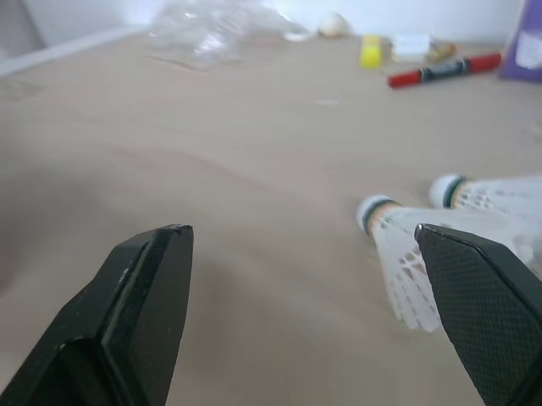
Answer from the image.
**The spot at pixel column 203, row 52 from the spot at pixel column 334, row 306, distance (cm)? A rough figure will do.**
About 46cm apart.

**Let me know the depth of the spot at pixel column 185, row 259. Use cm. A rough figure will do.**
9cm from the camera.

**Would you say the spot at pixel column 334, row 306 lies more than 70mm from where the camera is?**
Yes.

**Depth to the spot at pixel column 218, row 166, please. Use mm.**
Around 280mm.

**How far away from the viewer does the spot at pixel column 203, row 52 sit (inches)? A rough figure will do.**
The camera is 20in from the spot at pixel column 203, row 52.

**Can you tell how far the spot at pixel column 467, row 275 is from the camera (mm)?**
Estimated at 76mm.

